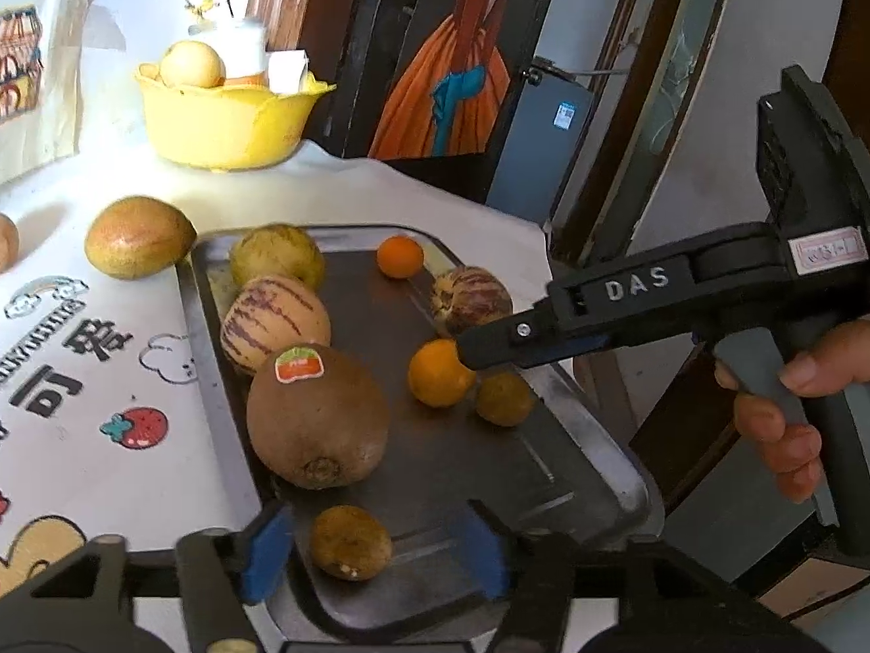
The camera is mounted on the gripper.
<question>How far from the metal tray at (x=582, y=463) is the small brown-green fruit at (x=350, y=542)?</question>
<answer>They're about 5.8 inches apart.</answer>
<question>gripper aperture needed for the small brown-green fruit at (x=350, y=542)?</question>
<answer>I'd put it at 1.2 inches.</answer>
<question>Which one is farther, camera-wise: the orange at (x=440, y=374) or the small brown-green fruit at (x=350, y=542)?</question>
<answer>That would be the orange.</answer>
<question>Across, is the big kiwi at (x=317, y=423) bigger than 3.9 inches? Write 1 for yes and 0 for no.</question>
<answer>0</answer>
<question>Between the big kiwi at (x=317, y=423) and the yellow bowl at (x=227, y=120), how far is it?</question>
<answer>~13.9 inches</answer>
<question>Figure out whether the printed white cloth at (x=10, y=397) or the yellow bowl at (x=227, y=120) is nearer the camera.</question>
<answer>Closer: the printed white cloth</answer>
